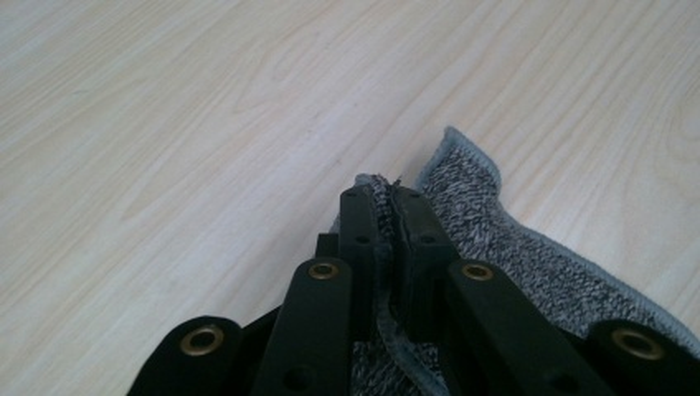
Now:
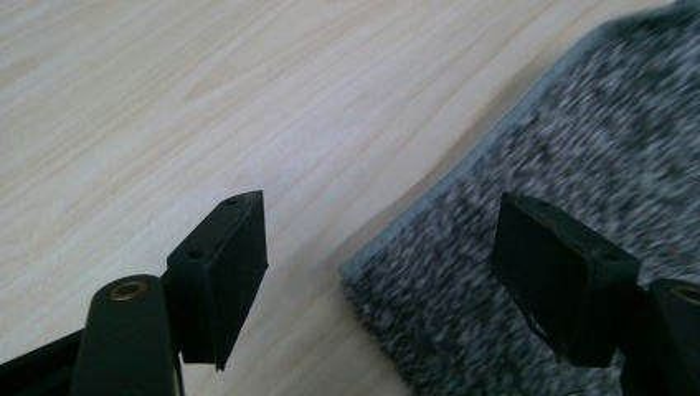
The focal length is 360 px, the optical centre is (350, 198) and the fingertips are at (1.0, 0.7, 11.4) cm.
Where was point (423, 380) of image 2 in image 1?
out of view
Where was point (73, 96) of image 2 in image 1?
[27, 230]
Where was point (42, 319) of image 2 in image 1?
out of view
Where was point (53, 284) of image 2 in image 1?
out of view
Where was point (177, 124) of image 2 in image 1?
[117, 243]
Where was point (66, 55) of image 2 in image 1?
[18, 193]
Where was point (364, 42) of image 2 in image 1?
[267, 146]
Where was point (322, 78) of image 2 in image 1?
[235, 185]
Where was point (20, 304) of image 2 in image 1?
out of view
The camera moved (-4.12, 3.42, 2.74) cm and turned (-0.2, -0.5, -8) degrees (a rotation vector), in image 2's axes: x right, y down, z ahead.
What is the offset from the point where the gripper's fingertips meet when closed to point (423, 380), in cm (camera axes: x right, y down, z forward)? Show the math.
In image 1: out of view, so can't triangulate
Depth by eye ≈ 11.3 cm
Right of the camera = (x - centre x) × depth / focal length = (423 - 350) × 11.3 / 360 = 2.3 cm
Down from the camera = (y - centre y) × depth / focal length = (380 - 198) × 11.3 / 360 = 5.7 cm
Offset = (right, down, depth) - fingertips = (2.3, 5.7, 11.3) - (1.0, 0.7, 11.4) = (1.3, 5.0, -0.1) cm
Between the fingers? no
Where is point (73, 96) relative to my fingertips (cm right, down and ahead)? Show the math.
In image 1: (27, 230)
Lens distortion: small
Corrected for the turn = (27, 230) rotated by (0.2, 0.5, 8) degrees = (31, 184)
Parallax in y = 184 - 96 = 88 px
Pixels from centre = 184 - 198 = -14 px
Depth = (focal length × move down - pixels from centre × move ahead) / parallax = (360 × 3.42 - (-14) × 2.74) / 88 = (1231.2 - (-38.36)) / 88 = 1269.56 / 88 = 14.4 cm
Right of the camera = (x - centre x) × depth / focal length = (73 - 350) × 14.4 / 360 = -11.1 cm
Down from the camera = (y - centre y) × depth / focal length = (96 - 198) × 14.4 / 360 = -4.1 cm
Offset = (right, down, depth) - fingertips = (-11.1, -4.1, 14.4) - (1.0, 0.7, 11.4) = (-12.1, -4.8, 3.0) cm
Between the fingers? no
